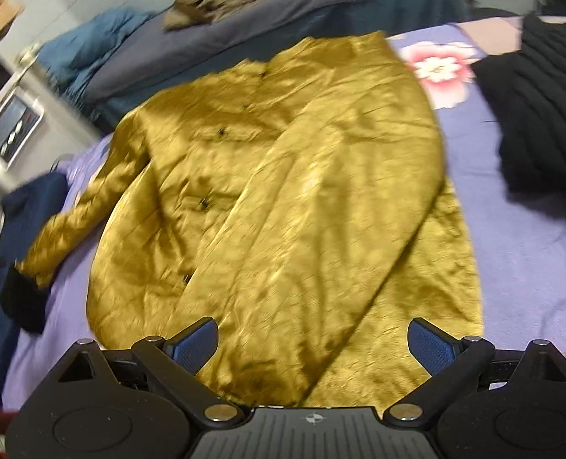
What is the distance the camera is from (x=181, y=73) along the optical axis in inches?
37.91

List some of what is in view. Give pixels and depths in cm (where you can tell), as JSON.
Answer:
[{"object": "grey-blue duvet", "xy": [227, 39], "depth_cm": 79.0}, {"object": "purple bed cover", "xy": [527, 241], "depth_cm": 19.2}, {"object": "mustard-yellow coat", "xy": [287, 191], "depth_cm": 27.4}, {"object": "white cabinet", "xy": [4, 132]}]

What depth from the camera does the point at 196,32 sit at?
2.740 ft

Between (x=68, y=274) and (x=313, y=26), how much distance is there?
2.440 feet

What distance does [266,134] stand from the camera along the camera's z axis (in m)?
0.332

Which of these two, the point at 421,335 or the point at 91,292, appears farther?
the point at 91,292

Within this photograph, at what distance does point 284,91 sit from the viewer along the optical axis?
0.383 m

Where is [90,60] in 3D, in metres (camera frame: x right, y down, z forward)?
(-0.974, -0.846, 1.186)

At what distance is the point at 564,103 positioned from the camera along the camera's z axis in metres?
0.165

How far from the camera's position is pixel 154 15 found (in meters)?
1.434

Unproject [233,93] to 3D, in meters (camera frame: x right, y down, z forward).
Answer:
(-0.075, -0.199, 0.428)

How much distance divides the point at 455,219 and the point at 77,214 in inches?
20.06

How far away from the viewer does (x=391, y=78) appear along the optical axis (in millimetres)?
305

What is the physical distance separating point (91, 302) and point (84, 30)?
159.7cm

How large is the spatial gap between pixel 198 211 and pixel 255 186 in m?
0.070

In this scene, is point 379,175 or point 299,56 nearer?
point 379,175

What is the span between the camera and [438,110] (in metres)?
0.295

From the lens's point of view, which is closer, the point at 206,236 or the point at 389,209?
the point at 389,209
